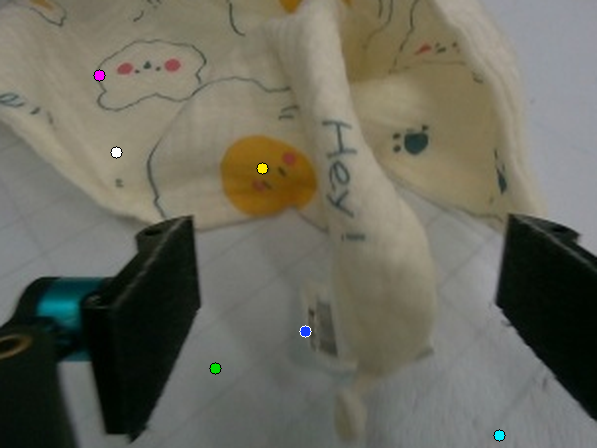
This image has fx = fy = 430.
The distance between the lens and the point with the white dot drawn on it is 6.8 inches.
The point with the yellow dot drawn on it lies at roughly 6.0 inches from the camera.
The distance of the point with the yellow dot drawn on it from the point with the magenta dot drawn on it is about 3.9 inches.
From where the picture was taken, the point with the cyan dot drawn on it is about 4.7 inches away.
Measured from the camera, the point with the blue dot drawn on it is 5.3 inches away.
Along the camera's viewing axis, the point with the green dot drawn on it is 5.0 inches out.
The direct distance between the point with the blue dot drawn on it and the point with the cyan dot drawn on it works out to 2.5 inches.
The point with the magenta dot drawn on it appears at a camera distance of 7.7 inches.
